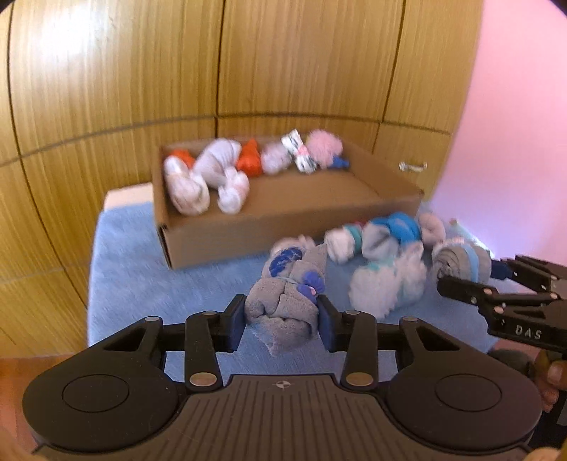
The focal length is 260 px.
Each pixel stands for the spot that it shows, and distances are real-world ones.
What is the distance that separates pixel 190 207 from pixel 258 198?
88 mm

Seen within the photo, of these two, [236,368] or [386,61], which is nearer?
[236,368]

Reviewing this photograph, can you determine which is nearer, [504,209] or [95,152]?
[95,152]

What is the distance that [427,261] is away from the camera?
0.261m

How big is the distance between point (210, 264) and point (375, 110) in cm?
41.8

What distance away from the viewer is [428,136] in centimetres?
53.1

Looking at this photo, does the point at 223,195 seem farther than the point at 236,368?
Yes

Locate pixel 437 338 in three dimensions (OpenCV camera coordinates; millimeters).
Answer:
(53, 36, 73)

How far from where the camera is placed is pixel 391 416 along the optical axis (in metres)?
0.043

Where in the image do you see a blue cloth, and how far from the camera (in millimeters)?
(135, 270), 210 millimeters

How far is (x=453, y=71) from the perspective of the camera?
42.2 centimetres

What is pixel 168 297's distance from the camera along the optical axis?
193 mm

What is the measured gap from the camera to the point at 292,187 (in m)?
0.355

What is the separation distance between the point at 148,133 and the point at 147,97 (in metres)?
0.055

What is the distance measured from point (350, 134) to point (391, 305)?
375 mm

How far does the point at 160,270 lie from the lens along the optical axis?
0.215 meters

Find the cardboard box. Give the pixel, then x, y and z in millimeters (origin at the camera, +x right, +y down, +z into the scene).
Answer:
[284, 227], at (1, -6, 236)

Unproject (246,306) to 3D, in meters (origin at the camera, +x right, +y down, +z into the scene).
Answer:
(-0.018, 0.035, 0.121)

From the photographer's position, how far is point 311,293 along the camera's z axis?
128 mm
